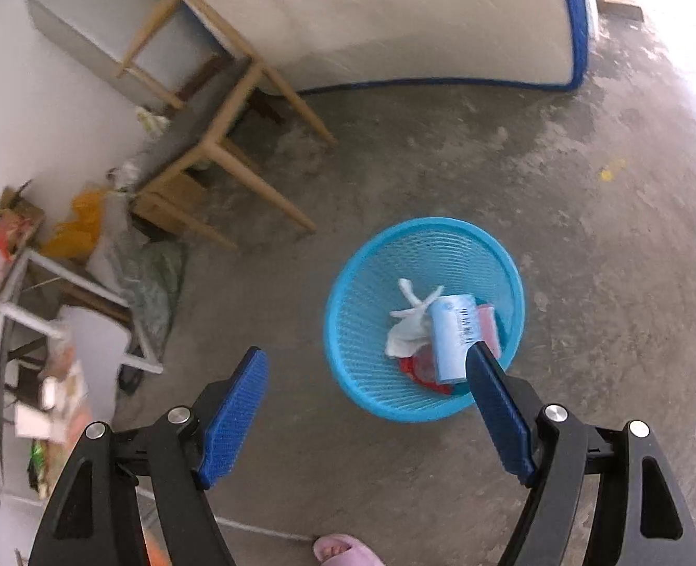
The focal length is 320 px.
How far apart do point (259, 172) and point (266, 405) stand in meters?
0.843

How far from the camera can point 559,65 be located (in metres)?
0.508

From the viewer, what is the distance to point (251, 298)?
2.911 feet

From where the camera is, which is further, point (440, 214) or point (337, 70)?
point (337, 70)

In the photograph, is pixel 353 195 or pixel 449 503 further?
pixel 353 195

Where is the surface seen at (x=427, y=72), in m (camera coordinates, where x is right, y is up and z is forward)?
(0.230, 0.626, 0.788)

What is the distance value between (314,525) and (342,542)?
0.289 feet

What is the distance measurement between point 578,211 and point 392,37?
0.693 m

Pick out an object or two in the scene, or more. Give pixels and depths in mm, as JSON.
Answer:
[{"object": "pale box", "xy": [453, 342], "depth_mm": 433}, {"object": "blue basket", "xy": [368, 384], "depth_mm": 404}, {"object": "white cloth", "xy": [410, 326], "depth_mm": 499}]

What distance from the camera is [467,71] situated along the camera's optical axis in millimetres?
704

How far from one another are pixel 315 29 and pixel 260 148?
0.563 meters

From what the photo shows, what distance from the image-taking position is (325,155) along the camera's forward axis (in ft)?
3.133

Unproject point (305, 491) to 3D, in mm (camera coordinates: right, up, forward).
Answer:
(-94, -440, 570)

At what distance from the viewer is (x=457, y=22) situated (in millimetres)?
562

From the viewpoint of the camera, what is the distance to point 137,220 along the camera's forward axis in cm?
125.9

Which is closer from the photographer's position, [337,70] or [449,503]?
[449,503]

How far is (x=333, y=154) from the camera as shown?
932 millimetres

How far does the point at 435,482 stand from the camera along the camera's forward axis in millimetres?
450
